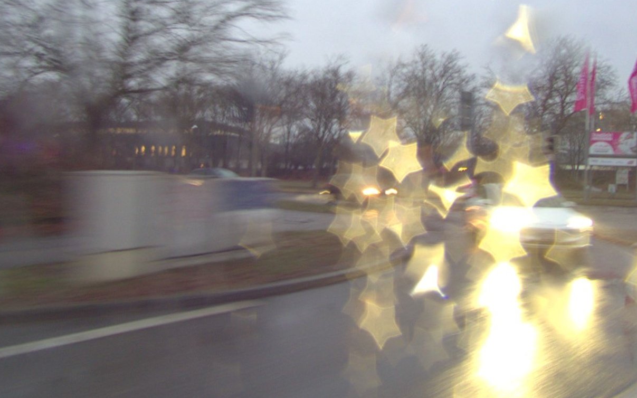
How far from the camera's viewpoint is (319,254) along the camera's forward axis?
8.96m

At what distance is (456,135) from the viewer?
7435 centimetres

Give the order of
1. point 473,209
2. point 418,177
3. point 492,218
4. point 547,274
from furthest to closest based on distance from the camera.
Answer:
1. point 418,177
2. point 473,209
3. point 492,218
4. point 547,274

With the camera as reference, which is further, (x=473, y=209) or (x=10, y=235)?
(x=473, y=209)

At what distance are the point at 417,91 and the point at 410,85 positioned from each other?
1.50 m

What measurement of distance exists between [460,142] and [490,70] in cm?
3152

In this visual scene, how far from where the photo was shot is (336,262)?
28.5ft

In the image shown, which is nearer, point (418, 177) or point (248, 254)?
point (248, 254)

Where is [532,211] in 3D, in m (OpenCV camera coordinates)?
(4.52, 0.25, 11.45)

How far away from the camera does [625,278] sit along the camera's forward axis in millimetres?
8426

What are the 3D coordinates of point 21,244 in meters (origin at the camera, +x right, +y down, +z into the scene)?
(-5.27, 0.78, 9.02)

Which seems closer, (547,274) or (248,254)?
(248,254)

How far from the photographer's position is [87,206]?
257 inches

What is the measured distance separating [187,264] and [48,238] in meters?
4.04

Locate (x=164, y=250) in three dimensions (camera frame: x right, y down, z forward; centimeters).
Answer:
(-214, 69, 716)

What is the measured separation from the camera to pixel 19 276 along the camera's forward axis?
22.0ft

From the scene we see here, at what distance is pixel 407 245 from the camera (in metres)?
11.1

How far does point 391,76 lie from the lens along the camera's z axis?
56.5 m

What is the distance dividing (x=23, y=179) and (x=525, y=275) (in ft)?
37.6

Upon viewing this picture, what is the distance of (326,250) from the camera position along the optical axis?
9.25 meters

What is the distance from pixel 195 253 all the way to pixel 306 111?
37.0m

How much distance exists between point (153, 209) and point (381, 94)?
49.0m

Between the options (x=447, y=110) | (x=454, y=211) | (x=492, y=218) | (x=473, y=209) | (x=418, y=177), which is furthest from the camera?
(x=418, y=177)
